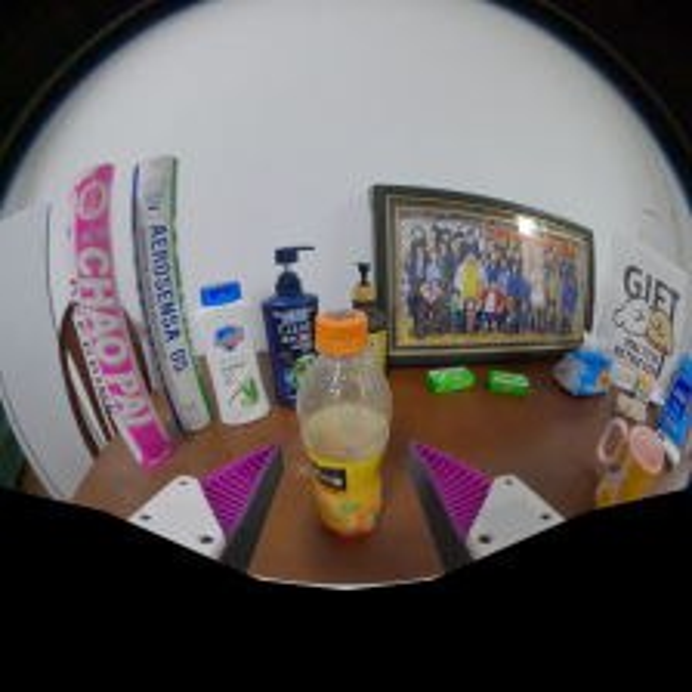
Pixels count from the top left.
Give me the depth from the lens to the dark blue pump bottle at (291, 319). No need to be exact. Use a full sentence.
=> The dark blue pump bottle at (291, 319) has a depth from the camera of 0.35 meters.
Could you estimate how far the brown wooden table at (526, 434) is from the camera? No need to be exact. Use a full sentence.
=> The range from the camera to the brown wooden table at (526, 434) is 0.32 meters.
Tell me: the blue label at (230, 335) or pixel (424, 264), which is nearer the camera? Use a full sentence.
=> Between the blue label at (230, 335) and pixel (424, 264), the lens is nearest to the blue label at (230, 335).
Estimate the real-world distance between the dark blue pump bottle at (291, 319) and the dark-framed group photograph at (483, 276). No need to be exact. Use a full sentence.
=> The actual distance between the dark blue pump bottle at (291, 319) and the dark-framed group photograph at (483, 276) is close to 0.39 meters.
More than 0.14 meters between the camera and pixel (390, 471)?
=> yep
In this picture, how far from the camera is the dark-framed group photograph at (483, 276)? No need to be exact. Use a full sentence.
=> The camera is separated from the dark-framed group photograph at (483, 276) by 0.49 meters.
